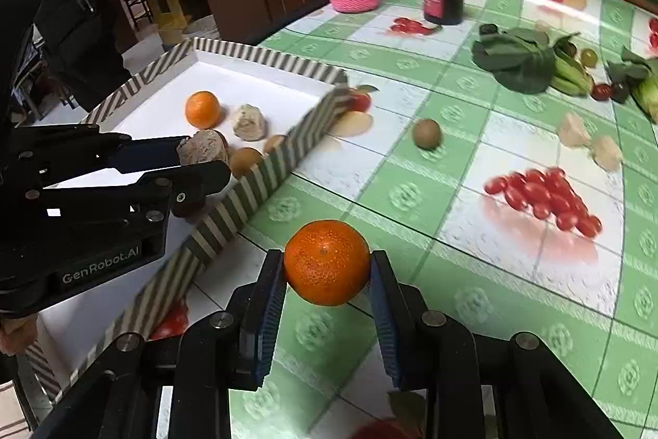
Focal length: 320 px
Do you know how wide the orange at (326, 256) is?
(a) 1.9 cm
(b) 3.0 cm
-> (b) 3.0 cm
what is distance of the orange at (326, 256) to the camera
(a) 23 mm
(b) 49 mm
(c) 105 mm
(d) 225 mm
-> (c) 105 mm
